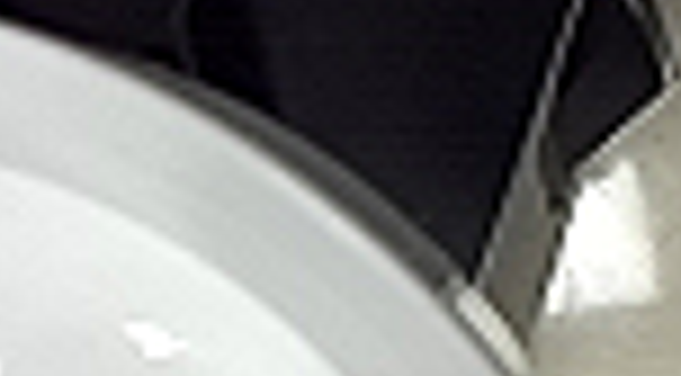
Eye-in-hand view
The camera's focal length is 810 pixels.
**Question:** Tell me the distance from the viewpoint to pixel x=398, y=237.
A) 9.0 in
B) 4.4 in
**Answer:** B)

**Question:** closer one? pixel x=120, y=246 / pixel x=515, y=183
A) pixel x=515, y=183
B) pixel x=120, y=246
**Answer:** B)

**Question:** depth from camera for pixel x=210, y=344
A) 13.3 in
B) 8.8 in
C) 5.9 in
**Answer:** C)

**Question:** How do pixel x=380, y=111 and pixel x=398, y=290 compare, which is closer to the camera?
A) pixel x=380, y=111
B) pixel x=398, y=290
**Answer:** B)

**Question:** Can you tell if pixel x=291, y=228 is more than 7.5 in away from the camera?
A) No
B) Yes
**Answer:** A)

